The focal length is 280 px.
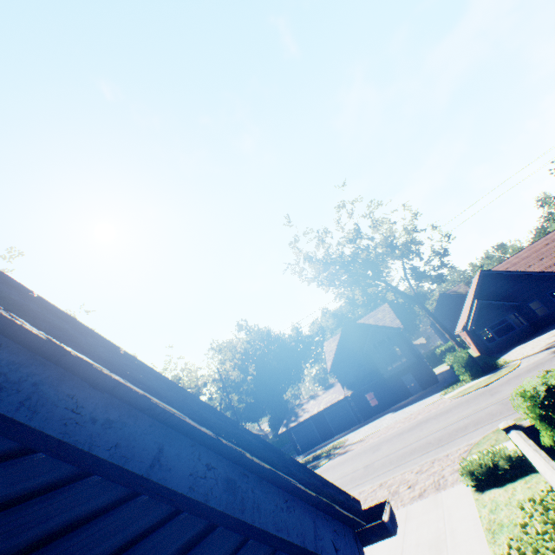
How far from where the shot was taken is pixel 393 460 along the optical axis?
1458 cm

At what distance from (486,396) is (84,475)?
21132 millimetres

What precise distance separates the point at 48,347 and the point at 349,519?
6.21 feet

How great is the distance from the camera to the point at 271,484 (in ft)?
4.75

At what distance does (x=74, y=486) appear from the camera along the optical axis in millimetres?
1143

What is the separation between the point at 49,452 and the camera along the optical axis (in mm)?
891

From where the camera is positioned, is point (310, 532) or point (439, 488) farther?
point (439, 488)

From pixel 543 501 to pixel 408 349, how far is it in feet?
92.5

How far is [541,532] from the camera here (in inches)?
221

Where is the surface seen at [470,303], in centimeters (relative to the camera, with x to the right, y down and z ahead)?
(2157, 286, 3102)

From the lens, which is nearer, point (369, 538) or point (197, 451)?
point (197, 451)

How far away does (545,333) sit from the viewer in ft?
80.7

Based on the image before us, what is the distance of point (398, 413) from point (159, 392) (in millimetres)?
31024

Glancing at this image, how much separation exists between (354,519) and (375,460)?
18241 mm

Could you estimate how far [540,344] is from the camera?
70.8 ft

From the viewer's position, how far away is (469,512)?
745 centimetres

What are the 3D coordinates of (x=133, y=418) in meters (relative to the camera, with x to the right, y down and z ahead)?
(-0.56, 0.55, 1.08)

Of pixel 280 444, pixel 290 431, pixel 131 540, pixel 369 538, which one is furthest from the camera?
pixel 280 444

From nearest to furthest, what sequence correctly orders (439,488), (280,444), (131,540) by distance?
(131,540) → (439,488) → (280,444)

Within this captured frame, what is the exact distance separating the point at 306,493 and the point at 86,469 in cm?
112

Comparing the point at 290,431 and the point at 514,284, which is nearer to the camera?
the point at 514,284

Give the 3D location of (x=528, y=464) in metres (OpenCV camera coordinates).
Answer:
(7.12, 5.30, 7.87)

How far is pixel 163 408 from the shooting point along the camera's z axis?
1.12 meters
